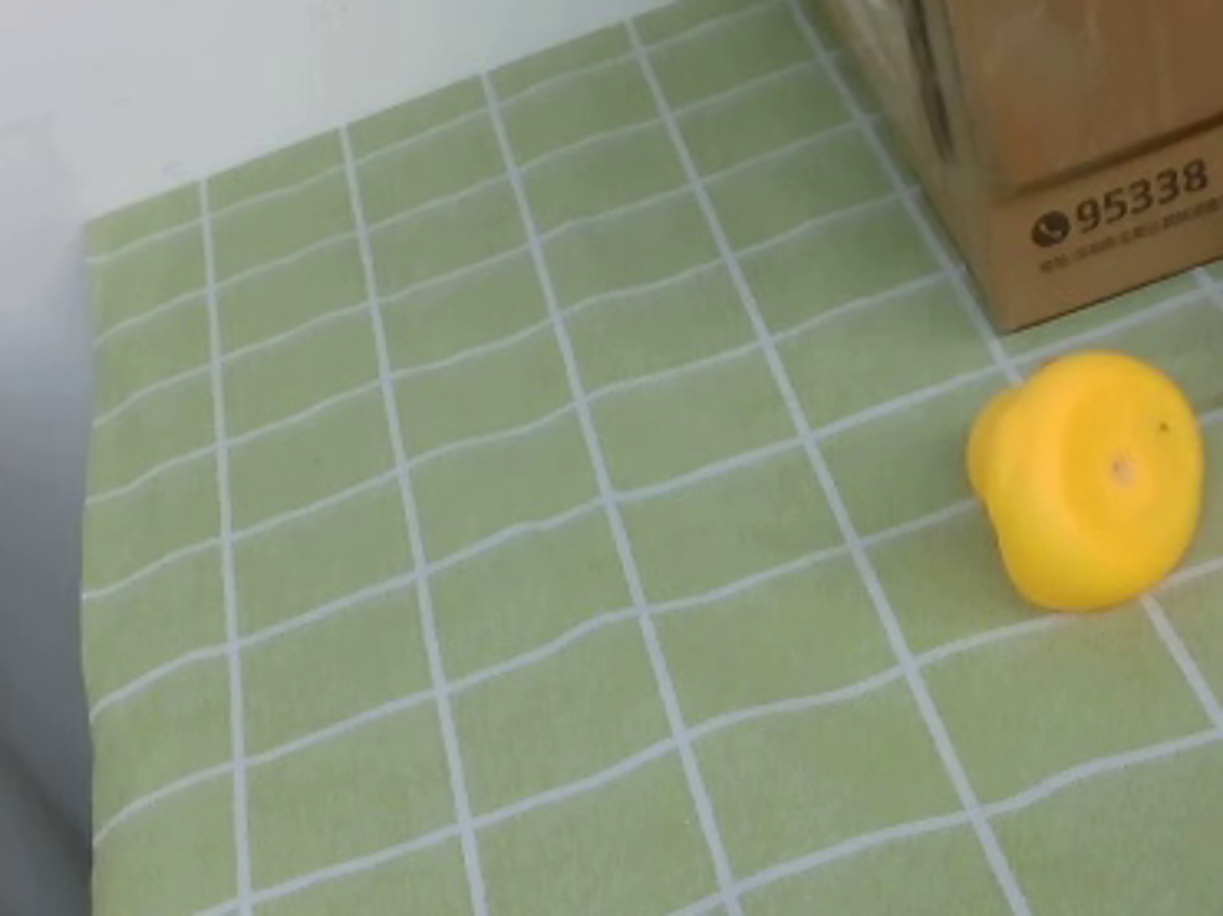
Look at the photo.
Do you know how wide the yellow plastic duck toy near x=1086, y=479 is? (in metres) 0.042 metres, roughly.
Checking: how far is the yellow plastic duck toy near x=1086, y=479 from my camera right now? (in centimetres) Close to 36.7 centimetres.
